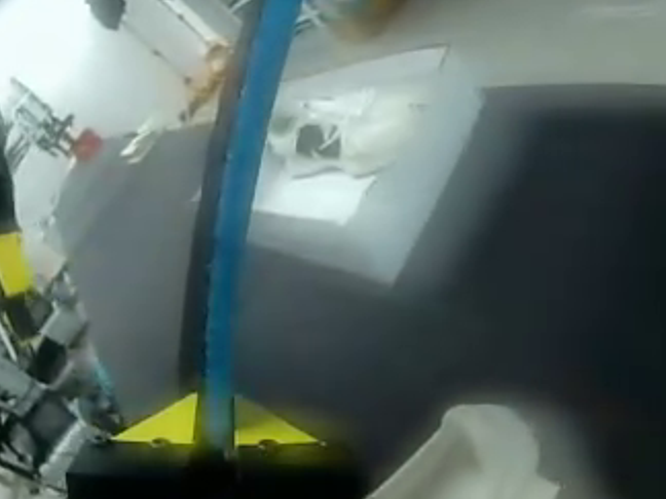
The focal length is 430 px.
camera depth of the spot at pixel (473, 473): 23.6cm
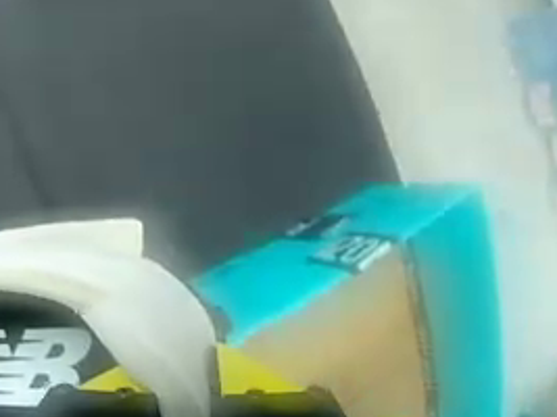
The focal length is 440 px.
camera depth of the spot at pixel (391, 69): 155.6cm
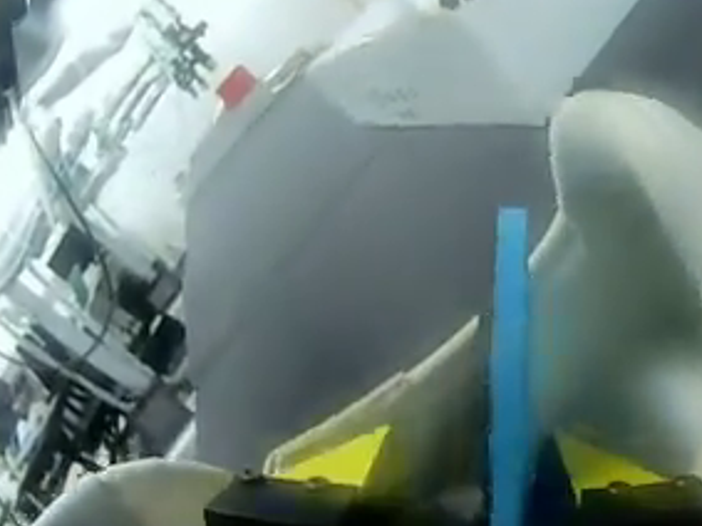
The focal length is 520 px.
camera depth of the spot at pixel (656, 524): 6.3cm
